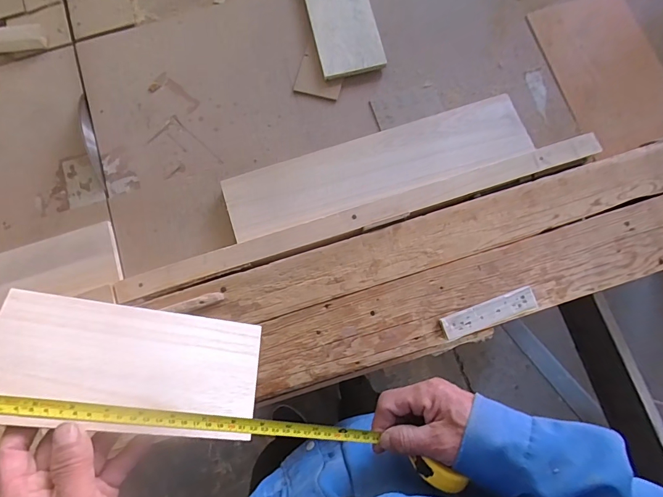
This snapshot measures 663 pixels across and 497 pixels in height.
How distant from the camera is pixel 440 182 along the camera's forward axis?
54.0 cm

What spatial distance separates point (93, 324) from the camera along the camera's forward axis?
32.0cm

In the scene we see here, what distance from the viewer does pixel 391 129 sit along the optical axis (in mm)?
581

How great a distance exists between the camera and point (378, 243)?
532mm

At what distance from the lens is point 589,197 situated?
53.5cm

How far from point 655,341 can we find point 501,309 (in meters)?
1.132

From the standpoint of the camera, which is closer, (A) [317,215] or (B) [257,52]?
(A) [317,215]

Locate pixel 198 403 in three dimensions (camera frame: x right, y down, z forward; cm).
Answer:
(-11.5, 13.3, 32.8)

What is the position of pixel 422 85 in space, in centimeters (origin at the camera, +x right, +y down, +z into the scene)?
(13.6, -24.8, 60.3)

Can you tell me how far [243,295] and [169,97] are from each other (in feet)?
1.120

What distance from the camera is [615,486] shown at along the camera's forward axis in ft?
0.983

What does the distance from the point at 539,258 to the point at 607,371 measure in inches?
9.01

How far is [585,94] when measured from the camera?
591 mm

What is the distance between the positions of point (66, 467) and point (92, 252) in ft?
1.132

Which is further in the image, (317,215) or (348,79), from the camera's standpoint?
(348,79)

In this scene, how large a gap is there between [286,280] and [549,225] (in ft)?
1.173

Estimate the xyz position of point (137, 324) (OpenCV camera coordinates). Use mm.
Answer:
(-171, 66, 332)

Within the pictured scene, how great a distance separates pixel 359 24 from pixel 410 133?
19.6 cm

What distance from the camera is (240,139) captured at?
0.590 metres

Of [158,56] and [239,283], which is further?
[158,56]

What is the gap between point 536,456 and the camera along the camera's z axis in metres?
0.319
